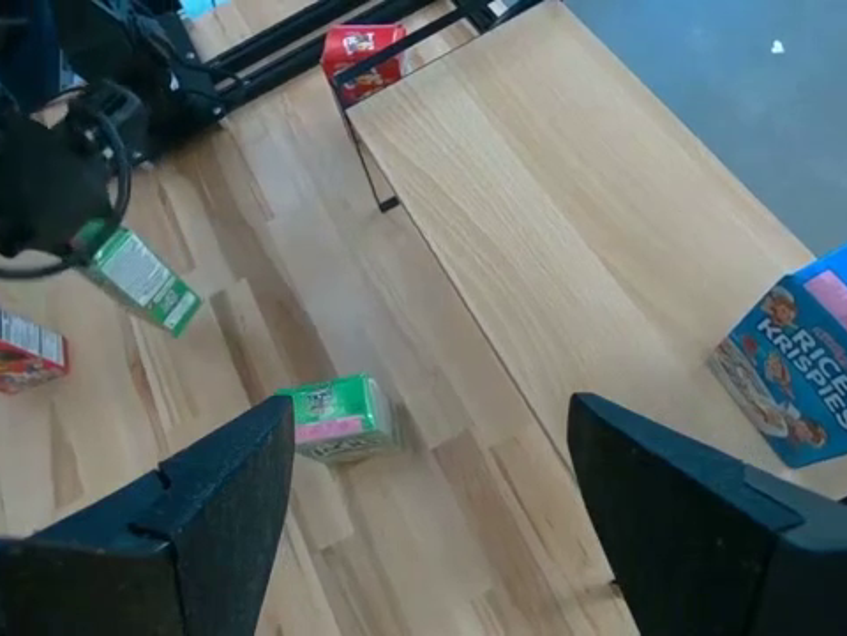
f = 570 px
Would the green box at column 127, row 271 remain out ahead of the end effector after it moves 18cm forward?
(A) No
(B) Yes
B
Give the along-axis distance from the fingertip plane to the blue box at column 824, row 361.
(A) 3.7cm
(B) 11.4cm
(C) 7.9cm
(D) 5.4cm
B
Does the green box at column 127, row 271 lie on the left-hand or right-hand side of the gripper?
(A) right
(B) left
B
Must the jaws be moved left so they line up with the blue box at column 824, row 361?
(A) No
(B) Yes
A
